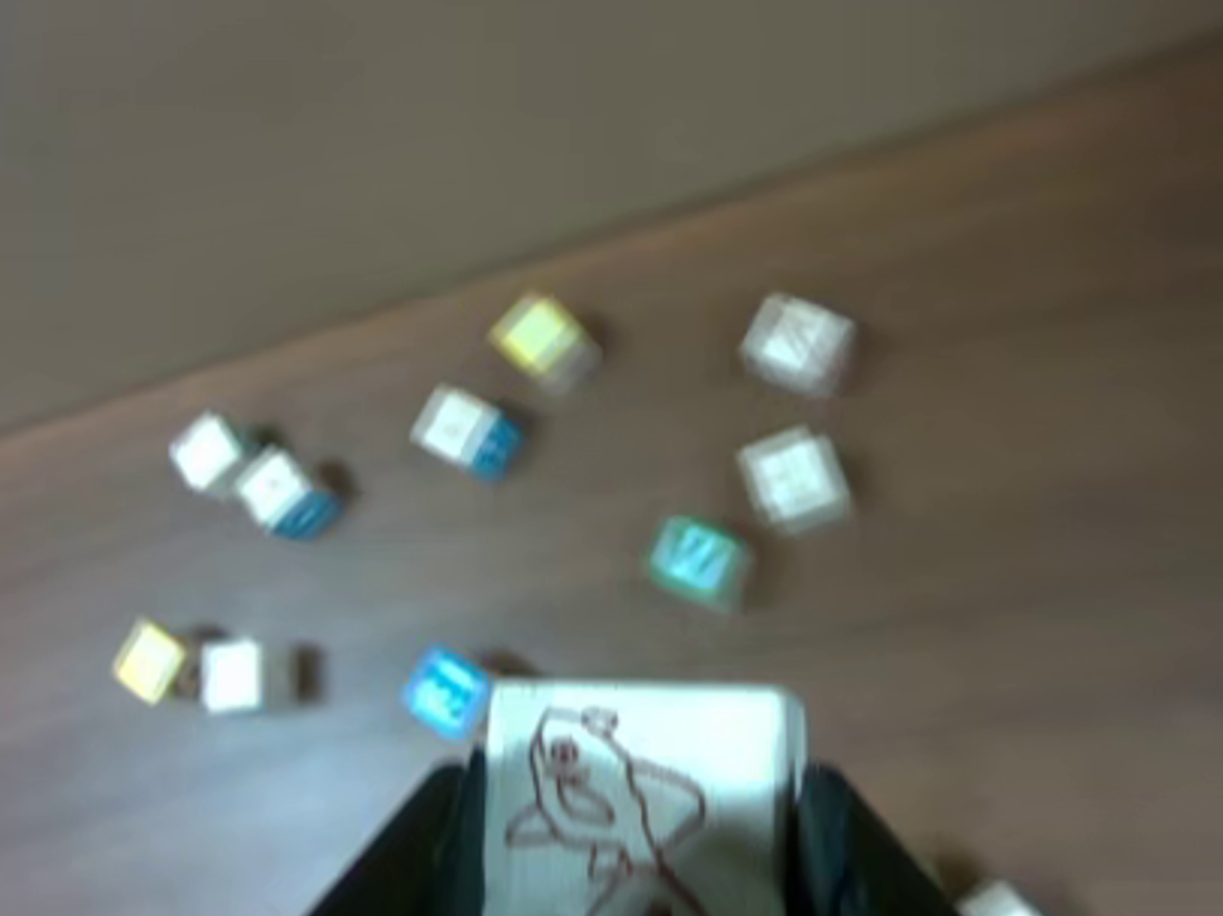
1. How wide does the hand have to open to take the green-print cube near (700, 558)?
0.038 m
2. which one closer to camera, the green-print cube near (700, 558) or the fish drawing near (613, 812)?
the fish drawing
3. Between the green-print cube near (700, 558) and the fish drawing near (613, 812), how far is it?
0.327 m
